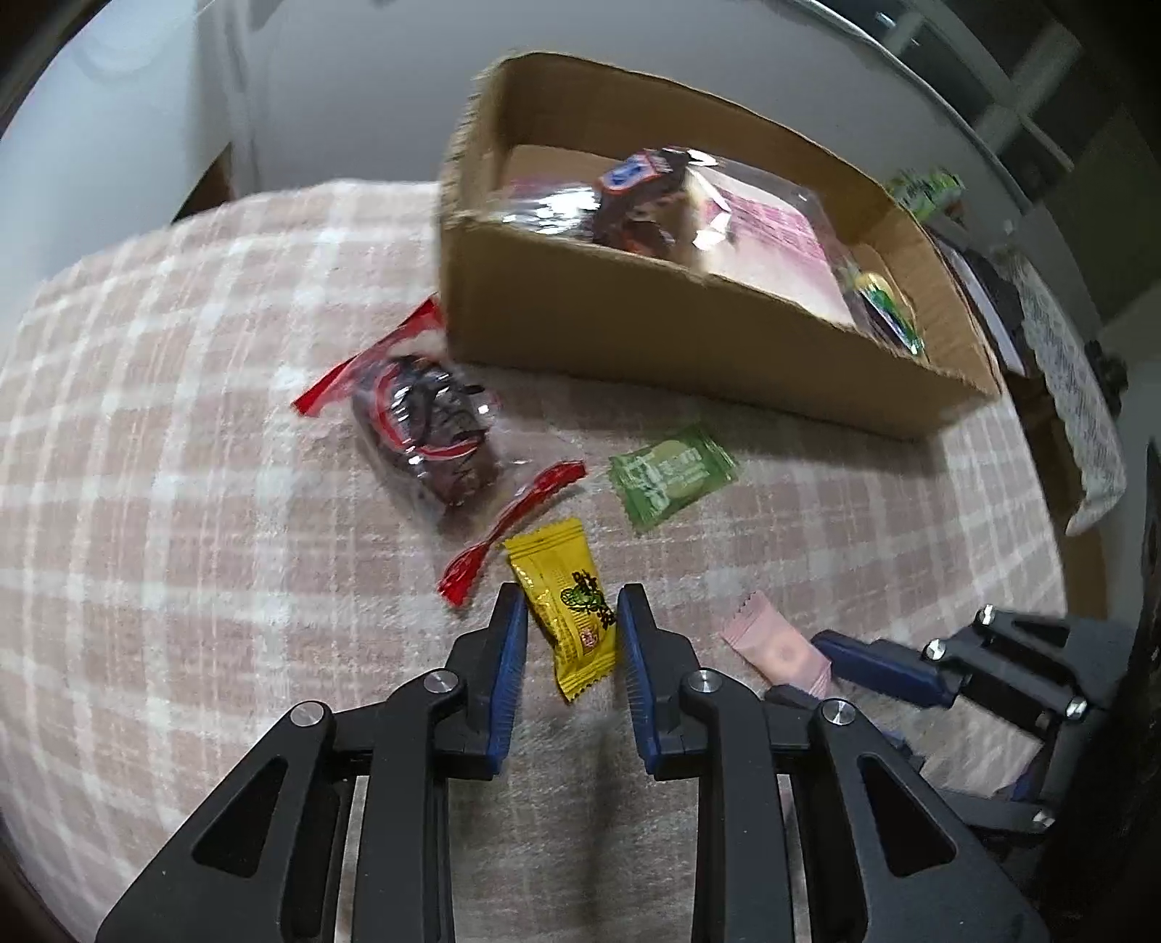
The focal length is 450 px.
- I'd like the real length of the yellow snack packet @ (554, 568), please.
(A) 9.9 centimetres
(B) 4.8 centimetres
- (B)
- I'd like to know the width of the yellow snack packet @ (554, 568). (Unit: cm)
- 2.0 centimetres
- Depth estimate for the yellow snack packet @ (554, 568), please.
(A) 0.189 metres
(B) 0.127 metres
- (B)
